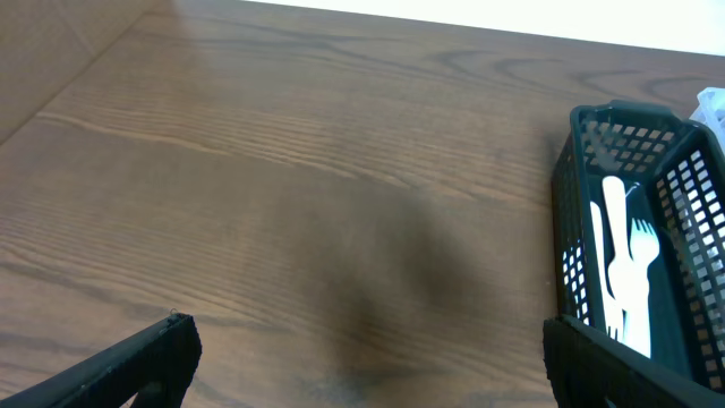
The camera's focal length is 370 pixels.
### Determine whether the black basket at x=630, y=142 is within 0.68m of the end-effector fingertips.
Yes.

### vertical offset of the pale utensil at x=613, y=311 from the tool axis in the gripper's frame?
0.157m down.

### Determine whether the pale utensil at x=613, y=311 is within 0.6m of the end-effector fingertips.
Yes.

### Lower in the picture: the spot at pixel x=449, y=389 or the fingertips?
The spot at pixel x=449, y=389.

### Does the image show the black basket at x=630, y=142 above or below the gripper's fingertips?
Above.

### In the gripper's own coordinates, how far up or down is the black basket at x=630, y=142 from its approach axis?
0.036m down.

